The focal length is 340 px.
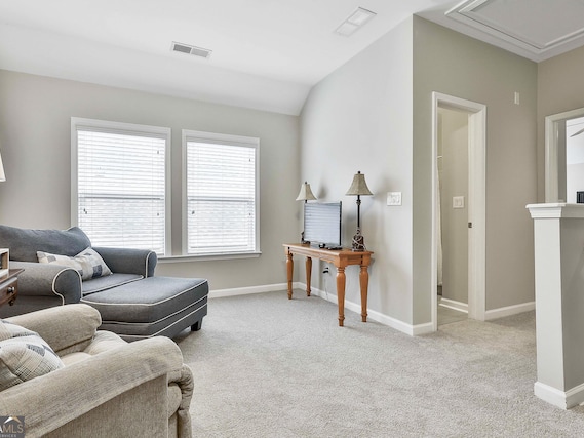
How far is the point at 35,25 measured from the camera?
303cm

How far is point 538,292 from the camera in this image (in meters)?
1.98

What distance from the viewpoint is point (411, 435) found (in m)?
1.58

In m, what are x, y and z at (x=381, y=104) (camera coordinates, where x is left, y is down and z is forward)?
(-0.86, -1.11, 3.29)

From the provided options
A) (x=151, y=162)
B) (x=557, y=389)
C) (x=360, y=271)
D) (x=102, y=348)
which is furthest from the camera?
(x=151, y=162)

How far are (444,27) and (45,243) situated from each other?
12.8 ft

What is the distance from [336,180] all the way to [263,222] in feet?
3.83

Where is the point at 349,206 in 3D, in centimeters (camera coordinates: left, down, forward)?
(-64, -14, 378)

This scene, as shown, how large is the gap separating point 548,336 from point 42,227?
4.26m

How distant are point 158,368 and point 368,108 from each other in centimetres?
315

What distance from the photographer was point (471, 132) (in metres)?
3.40

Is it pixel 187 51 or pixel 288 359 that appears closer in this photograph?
pixel 288 359

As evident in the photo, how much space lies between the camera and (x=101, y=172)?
12.0 feet

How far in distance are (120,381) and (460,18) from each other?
3562mm

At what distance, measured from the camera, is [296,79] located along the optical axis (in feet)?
14.0

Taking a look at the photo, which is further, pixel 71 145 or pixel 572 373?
pixel 71 145

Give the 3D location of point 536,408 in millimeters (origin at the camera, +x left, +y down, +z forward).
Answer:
(-1285, 999, 1800)

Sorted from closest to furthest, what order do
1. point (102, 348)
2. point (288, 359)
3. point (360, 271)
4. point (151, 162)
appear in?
1. point (102, 348)
2. point (288, 359)
3. point (360, 271)
4. point (151, 162)

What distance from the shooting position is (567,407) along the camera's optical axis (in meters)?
1.81

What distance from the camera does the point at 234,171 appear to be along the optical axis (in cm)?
435

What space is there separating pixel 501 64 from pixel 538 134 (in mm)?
901

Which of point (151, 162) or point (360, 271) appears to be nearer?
point (360, 271)

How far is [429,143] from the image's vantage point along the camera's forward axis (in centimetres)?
302
